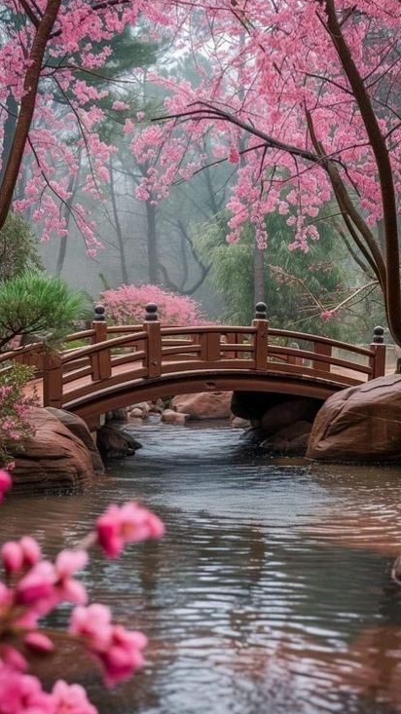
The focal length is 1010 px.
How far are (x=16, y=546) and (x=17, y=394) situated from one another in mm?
7708

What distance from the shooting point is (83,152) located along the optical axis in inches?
1359

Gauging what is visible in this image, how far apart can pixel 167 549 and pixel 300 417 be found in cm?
748

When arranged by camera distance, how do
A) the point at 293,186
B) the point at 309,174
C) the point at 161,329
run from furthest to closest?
the point at 293,186
the point at 309,174
the point at 161,329

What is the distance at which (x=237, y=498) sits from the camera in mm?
9988

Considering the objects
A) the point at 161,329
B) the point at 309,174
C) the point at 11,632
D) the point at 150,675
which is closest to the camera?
the point at 11,632

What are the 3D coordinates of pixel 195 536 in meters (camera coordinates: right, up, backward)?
(-0.04, -1.40, -7.93)

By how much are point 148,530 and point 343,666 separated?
331 centimetres

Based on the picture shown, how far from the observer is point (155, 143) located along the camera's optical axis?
1306 centimetres

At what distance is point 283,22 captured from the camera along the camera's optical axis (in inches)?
388

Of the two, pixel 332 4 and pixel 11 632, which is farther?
pixel 332 4

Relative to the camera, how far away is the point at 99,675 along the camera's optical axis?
15.6 ft

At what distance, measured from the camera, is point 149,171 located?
14684 mm

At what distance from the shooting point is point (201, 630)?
5.36 metres

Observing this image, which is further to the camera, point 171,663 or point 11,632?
point 171,663

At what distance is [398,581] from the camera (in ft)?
21.2

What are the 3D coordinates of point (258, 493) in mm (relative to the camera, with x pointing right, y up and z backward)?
(588, -1384, -10279)

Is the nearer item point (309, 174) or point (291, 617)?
point (291, 617)

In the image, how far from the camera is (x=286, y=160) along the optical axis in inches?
579

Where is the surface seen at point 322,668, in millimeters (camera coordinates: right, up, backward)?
(576, -1470, -4787)

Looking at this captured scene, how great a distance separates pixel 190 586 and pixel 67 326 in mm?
2001

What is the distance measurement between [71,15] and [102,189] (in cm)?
2350

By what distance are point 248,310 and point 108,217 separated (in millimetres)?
12335
